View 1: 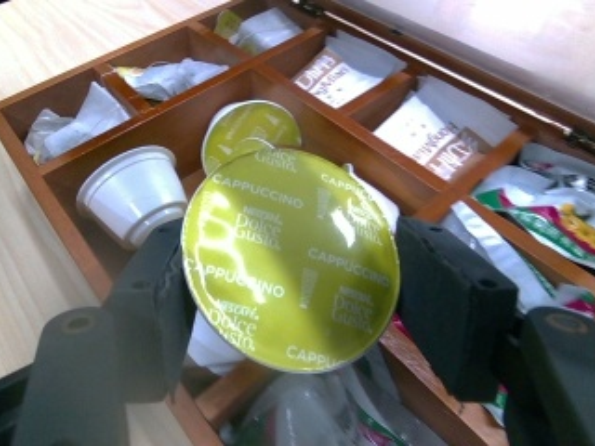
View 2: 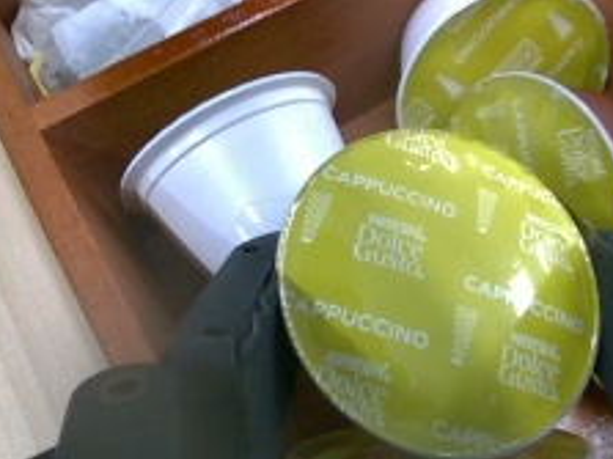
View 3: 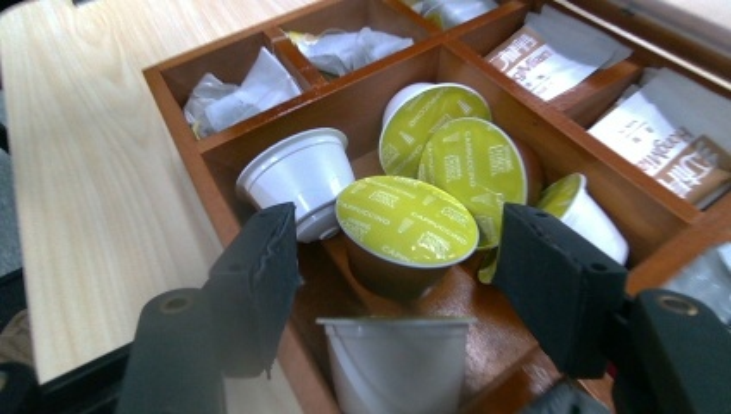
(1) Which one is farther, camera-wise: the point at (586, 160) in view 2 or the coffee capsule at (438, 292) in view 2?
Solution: My answer is the point at (586, 160) in view 2.
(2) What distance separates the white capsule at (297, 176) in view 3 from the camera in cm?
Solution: 14 cm, roughly.
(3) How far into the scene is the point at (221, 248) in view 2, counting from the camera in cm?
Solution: Roughly 12 cm.
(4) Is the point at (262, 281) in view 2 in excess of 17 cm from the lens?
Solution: No.
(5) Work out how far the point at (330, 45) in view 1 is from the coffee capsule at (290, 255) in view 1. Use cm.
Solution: It's about 19 cm.
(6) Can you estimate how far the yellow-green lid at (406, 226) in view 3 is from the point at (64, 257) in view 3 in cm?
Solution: Somewhere around 17 cm.
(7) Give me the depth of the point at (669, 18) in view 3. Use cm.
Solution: Maybe 15 cm.
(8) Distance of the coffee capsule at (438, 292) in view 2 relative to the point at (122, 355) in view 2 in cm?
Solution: Looks like 5 cm.
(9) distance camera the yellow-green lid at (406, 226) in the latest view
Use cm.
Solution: I'd estimate 13 cm.
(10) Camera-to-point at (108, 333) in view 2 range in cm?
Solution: That's 10 cm.
